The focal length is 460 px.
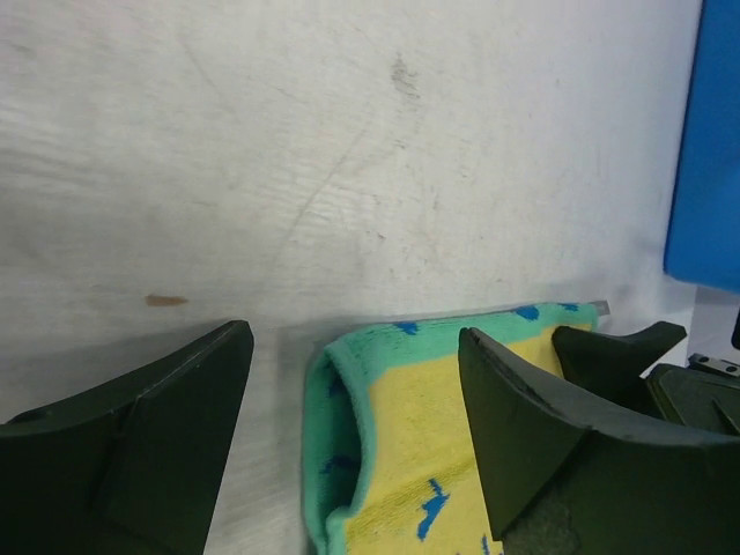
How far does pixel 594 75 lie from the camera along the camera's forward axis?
314 millimetres

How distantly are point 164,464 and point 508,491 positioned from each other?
7.1cm

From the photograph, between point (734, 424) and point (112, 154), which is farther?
point (734, 424)

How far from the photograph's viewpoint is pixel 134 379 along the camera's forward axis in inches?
3.73

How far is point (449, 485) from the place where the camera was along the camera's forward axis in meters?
0.240

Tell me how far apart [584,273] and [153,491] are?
1.107 ft

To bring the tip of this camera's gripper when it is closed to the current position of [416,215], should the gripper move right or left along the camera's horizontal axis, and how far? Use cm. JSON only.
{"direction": "right", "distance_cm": 2.7}

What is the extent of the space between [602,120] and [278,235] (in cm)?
28.9

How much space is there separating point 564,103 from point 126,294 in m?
0.279

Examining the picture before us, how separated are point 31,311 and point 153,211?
0.040 m

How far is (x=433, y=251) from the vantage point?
0.218 meters

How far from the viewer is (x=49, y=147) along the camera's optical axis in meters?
0.111

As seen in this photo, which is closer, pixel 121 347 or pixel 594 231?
pixel 121 347

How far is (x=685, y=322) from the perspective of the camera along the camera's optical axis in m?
0.600

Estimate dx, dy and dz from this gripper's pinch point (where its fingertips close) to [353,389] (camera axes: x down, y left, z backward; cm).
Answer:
(2.2, 0.0, -2.0)

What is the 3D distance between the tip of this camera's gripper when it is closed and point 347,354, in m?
0.027

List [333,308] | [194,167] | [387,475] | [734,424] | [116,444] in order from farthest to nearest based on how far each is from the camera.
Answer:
[734,424] → [387,475] → [333,308] → [194,167] → [116,444]

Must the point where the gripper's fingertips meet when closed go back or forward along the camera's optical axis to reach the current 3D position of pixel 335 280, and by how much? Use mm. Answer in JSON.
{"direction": "forward", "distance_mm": 30}

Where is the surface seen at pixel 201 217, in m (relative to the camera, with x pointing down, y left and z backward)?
(-0.020, 0.051, -0.139)

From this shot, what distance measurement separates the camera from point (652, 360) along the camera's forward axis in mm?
329

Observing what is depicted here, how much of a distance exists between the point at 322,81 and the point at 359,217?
52 millimetres

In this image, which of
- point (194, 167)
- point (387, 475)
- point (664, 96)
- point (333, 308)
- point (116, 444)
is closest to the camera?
point (116, 444)

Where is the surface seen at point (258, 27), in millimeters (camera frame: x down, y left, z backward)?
(-81, 35, -143)

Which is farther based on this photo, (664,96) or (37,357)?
(664,96)

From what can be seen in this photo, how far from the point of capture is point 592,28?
11.91 inches

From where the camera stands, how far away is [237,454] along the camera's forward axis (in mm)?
159

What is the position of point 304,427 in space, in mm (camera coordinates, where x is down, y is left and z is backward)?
(56, 25, -177)
